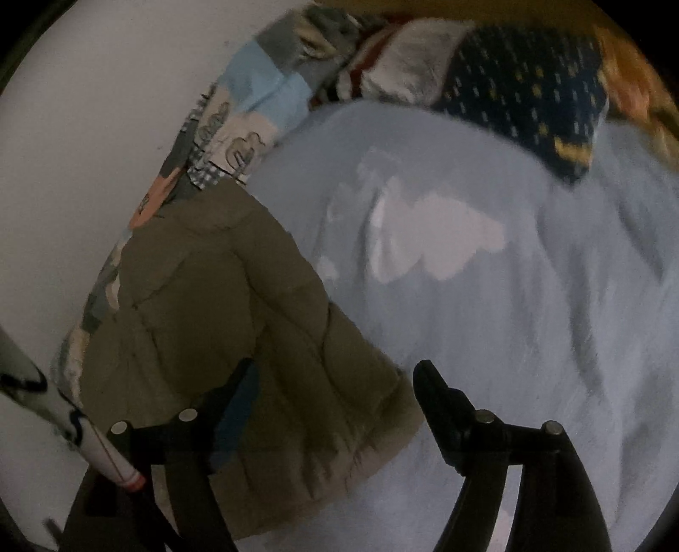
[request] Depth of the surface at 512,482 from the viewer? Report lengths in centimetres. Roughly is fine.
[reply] approximately 10 centimetres
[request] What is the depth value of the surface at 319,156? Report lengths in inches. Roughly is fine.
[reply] approximately 15 inches
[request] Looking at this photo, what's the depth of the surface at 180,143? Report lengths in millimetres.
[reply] approximately 492 millimetres
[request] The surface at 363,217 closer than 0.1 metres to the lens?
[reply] nope
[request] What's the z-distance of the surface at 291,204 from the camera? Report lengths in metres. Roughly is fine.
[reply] approximately 0.36 metres
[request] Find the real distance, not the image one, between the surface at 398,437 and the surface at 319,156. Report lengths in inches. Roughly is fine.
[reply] approximately 16 inches
